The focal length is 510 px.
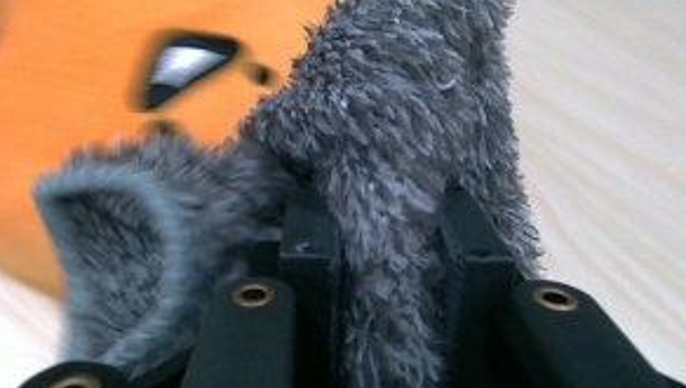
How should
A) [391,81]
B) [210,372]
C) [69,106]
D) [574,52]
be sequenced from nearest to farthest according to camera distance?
1. [210,372]
2. [391,81]
3. [69,106]
4. [574,52]

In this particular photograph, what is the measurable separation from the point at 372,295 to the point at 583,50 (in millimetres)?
268

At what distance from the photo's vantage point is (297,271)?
7.2 centimetres

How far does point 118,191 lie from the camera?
0.297ft

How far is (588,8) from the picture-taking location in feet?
1.042

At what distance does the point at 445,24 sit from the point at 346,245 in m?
0.040

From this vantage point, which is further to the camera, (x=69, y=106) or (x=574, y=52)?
(x=574, y=52)

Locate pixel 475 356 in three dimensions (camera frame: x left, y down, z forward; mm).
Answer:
(-19, 24, 76)

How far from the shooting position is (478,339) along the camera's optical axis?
2.98 inches

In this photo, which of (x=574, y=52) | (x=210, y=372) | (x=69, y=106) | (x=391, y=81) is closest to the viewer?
(x=210, y=372)

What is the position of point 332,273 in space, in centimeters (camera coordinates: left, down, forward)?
(0.2, 1.2, 7.5)

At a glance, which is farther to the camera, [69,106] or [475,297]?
[69,106]

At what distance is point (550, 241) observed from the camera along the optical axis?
212 mm

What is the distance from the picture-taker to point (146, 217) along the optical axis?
9.1 centimetres

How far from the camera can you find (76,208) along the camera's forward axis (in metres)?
0.093

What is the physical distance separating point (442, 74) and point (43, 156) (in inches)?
4.20

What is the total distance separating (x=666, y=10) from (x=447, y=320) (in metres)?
0.345

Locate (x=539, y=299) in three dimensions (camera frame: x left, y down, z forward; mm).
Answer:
(-26, 14, 69)

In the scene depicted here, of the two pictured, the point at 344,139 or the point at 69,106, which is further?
the point at 69,106

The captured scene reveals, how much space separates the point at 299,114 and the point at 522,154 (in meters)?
0.176

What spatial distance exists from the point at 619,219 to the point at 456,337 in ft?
0.593

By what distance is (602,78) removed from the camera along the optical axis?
279mm

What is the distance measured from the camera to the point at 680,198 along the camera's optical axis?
0.780ft
